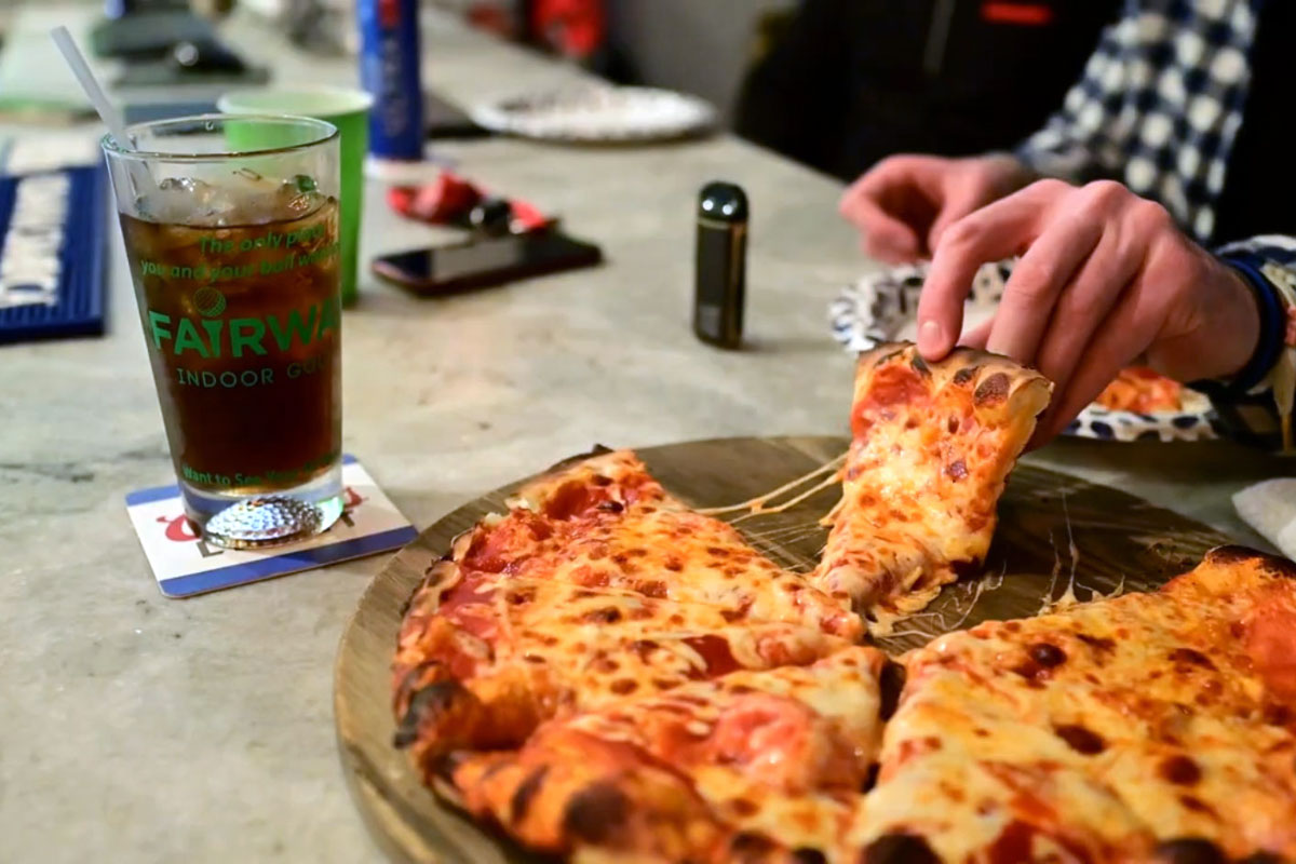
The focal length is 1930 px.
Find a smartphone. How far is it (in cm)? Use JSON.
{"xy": [486, 260], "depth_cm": 102.6}
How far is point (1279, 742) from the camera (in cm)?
57.4
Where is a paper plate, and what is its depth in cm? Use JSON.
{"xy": [895, 319], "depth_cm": 86.6}
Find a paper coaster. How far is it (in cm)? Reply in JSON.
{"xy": [245, 565], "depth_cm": 68.3}
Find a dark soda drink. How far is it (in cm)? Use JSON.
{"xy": [240, 312], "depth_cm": 65.9}
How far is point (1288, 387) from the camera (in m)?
0.77
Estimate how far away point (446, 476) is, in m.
0.77
